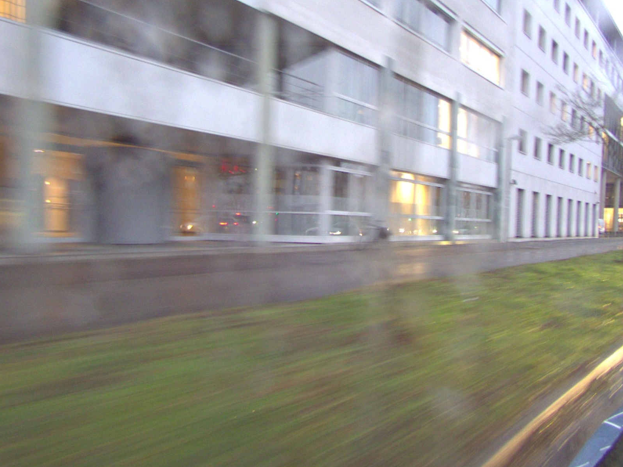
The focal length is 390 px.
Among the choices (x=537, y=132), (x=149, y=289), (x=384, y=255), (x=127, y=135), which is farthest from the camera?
(x=537, y=132)

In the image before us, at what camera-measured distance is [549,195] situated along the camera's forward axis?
1068 inches

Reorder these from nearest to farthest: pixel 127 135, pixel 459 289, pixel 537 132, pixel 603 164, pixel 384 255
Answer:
pixel 459 289 < pixel 127 135 < pixel 384 255 < pixel 537 132 < pixel 603 164

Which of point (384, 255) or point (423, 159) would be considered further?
point (423, 159)

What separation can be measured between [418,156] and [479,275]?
923cm

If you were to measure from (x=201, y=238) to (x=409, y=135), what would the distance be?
33.3ft

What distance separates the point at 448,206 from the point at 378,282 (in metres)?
13.2

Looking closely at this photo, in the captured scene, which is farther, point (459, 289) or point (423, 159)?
point (423, 159)

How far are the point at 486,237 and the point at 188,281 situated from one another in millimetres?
19106

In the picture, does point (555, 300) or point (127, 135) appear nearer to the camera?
point (555, 300)

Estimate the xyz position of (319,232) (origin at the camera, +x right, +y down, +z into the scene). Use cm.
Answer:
(27, -3, 1298)

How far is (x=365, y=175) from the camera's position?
1513cm

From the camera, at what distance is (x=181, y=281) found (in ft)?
19.1

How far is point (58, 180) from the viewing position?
610 inches

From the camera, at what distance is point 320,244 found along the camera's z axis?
40.7 feet

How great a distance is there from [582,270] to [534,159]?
707 inches

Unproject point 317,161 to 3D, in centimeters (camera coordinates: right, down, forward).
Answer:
(21, -234, 1314)

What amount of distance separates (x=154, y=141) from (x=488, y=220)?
1821 centimetres

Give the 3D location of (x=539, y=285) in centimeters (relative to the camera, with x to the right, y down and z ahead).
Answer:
(438, 96, 755)

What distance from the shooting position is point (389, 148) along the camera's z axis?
47.6 feet

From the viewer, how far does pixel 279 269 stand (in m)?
7.42

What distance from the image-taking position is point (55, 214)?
1548 cm

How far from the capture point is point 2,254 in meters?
7.03
